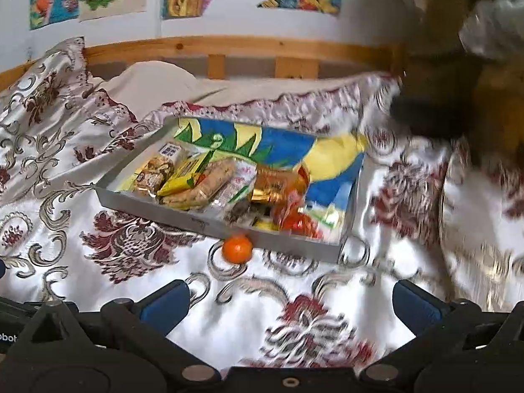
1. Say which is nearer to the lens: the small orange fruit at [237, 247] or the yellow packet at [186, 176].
The small orange fruit.
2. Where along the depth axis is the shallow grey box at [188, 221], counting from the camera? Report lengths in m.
Approx. 0.371 m.
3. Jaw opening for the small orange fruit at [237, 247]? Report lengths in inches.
Approx. 1.4 in.
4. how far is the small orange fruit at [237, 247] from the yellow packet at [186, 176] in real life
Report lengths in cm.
Approx. 13.1 cm.
